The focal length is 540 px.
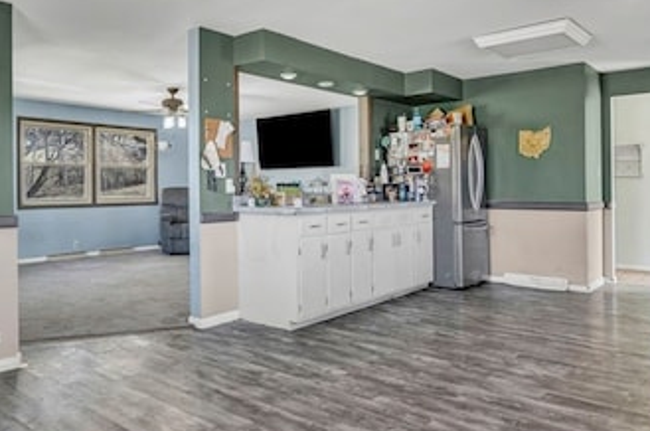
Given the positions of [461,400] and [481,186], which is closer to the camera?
[461,400]

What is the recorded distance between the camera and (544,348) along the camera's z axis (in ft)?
13.9

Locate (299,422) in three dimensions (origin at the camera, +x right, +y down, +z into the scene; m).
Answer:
(-0.15, 1.01, 2.74)

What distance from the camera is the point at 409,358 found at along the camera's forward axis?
3.86 metres

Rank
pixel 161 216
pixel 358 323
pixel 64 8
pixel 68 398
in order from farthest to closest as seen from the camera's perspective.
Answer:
pixel 161 216, pixel 358 323, pixel 64 8, pixel 68 398

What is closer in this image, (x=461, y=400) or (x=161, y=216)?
(x=461, y=400)

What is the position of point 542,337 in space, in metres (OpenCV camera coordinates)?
(1.61, 0.92, 4.57)

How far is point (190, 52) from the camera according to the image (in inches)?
172

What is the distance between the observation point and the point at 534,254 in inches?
270

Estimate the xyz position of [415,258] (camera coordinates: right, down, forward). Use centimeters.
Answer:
(93, 45, 620)

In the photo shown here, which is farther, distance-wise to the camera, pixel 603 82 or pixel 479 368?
pixel 603 82

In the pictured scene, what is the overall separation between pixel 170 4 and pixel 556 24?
3106 mm

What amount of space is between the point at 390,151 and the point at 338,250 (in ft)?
7.84

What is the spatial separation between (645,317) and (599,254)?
1770mm

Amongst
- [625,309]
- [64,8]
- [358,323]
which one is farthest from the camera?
[625,309]

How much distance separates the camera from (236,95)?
4777 mm

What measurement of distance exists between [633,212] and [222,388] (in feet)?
22.7

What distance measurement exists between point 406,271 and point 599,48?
9.60ft

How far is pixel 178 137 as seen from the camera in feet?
33.1

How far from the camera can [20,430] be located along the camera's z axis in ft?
8.13

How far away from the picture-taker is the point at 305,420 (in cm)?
277

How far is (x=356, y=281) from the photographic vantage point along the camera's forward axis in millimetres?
5178

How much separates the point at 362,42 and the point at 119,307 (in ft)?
11.3
